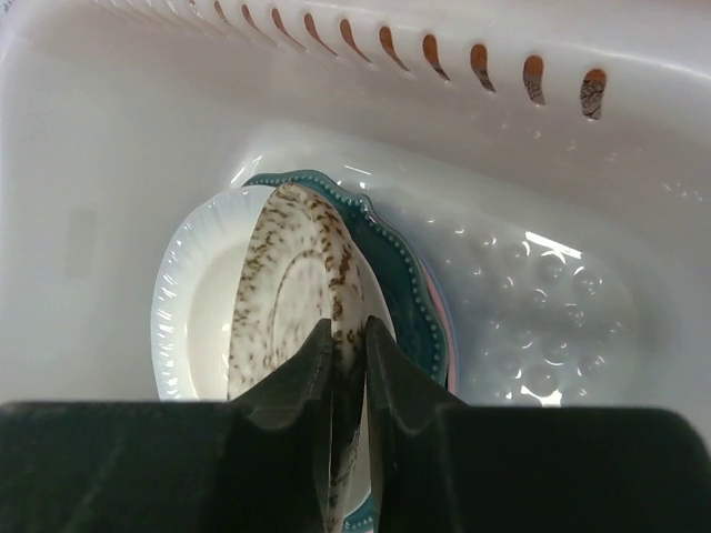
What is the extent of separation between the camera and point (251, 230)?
0.732ft

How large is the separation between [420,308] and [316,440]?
5.00 inches

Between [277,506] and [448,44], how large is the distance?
90mm

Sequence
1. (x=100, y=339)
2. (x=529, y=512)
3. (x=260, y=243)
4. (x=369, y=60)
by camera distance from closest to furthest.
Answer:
(x=529, y=512) < (x=369, y=60) < (x=260, y=243) < (x=100, y=339)

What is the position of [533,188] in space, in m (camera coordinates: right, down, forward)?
(0.084, -0.039, 0.205)

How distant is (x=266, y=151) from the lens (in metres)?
0.28

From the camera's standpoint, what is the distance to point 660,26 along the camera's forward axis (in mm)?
72

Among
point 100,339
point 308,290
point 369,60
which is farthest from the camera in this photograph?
point 100,339

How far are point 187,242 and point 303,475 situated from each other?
222 millimetres

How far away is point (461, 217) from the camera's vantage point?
9.18 inches

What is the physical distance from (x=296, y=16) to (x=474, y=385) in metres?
0.20

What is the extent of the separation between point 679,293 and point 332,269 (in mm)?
164

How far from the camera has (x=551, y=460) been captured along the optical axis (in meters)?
0.03

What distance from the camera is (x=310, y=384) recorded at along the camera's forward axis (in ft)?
0.29

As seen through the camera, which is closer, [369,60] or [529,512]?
[529,512]

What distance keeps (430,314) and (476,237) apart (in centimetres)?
6.0

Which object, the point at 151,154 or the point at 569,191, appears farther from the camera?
the point at 151,154

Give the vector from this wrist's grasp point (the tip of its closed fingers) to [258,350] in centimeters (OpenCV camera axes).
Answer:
(-4.4, 1.8, 5.4)

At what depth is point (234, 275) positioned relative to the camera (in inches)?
9.46

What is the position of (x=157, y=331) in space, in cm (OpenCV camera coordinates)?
(-12.7, 3.8, 27.7)

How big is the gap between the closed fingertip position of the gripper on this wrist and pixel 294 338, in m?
0.04

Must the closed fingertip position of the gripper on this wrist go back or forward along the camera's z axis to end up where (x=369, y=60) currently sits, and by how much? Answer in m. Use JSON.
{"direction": "back", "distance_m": 0.034}

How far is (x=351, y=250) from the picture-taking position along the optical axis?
136 mm

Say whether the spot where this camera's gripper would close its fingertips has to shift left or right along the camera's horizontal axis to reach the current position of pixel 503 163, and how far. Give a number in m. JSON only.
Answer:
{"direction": "right", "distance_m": 0.069}

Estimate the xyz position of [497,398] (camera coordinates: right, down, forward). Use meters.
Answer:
(0.075, 0.068, 0.232)

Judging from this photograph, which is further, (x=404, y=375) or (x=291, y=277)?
(x=291, y=277)

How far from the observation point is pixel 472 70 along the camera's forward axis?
0.09 metres
